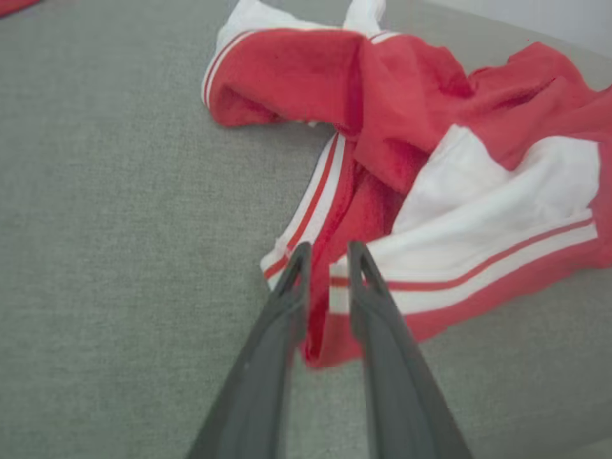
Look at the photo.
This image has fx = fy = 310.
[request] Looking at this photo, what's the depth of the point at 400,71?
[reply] 16.2 centimetres.
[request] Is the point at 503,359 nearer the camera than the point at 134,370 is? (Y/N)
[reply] N.
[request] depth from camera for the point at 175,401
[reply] 12.3 centimetres.
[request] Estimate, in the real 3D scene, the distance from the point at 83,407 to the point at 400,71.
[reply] 20.9 centimetres.
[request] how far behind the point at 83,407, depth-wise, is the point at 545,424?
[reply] 2.8 centimetres.
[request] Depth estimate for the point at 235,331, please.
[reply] 13.8 centimetres.
